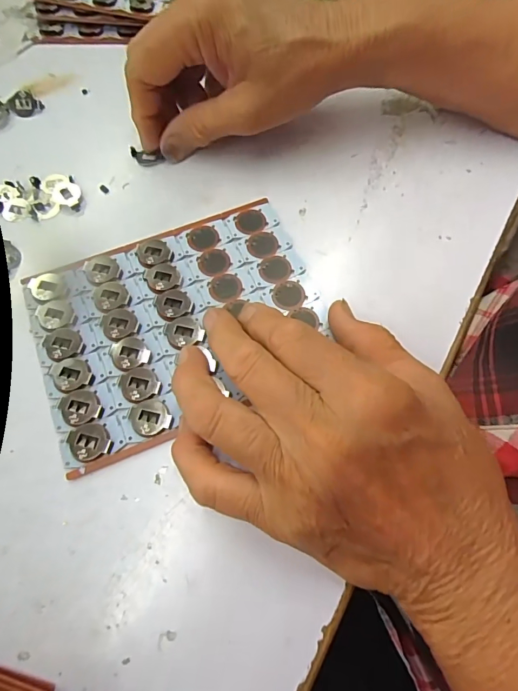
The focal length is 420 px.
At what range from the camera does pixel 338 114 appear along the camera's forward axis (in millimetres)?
286

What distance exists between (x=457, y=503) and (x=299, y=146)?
22.9 centimetres

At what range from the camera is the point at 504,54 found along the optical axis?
23.0 cm

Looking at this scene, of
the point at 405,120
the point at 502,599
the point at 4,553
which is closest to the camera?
the point at 502,599

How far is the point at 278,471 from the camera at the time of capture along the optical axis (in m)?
0.157

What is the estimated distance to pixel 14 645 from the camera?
0.559ft

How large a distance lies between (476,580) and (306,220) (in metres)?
0.198

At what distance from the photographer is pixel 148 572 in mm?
180

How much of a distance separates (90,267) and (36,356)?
5.7 cm

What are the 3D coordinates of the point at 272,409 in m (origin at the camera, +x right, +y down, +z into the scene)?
(0.005, 0.025, 0.163)

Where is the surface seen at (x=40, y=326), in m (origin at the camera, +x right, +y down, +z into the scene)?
(-0.116, -0.010, 0.222)

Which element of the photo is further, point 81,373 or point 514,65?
point 514,65

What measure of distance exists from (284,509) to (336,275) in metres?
0.134

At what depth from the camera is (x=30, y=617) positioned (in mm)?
174

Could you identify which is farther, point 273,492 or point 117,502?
point 117,502

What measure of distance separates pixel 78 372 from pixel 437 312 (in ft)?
0.630

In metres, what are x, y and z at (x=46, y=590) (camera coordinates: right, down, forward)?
(-0.091, 0.105, 0.179)

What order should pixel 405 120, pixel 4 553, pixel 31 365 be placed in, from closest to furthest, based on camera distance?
pixel 4 553
pixel 31 365
pixel 405 120

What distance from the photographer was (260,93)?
22.4 centimetres

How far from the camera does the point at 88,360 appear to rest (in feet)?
0.707

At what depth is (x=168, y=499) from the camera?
19.2 cm

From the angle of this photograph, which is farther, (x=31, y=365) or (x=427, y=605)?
(x=31, y=365)

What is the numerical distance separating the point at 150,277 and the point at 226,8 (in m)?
0.137
